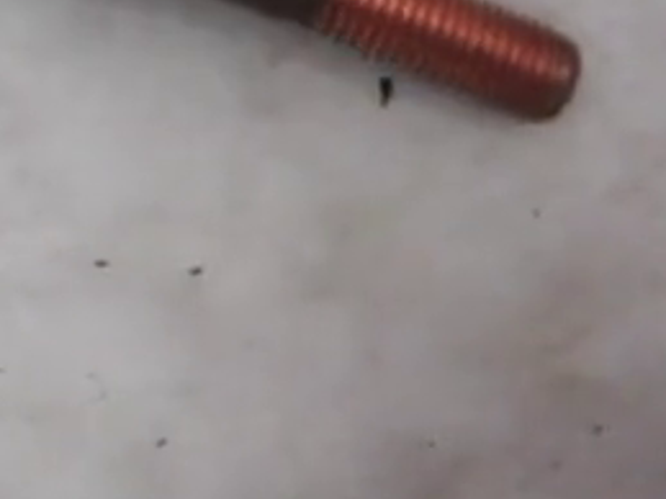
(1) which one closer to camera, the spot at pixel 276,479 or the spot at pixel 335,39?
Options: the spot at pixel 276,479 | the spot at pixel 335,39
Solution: the spot at pixel 335,39
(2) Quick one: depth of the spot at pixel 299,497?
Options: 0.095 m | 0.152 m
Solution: 0.152 m
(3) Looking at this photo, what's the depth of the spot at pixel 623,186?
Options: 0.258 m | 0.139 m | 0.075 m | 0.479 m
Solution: 0.139 m
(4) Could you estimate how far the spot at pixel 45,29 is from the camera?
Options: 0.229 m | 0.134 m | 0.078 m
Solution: 0.134 m
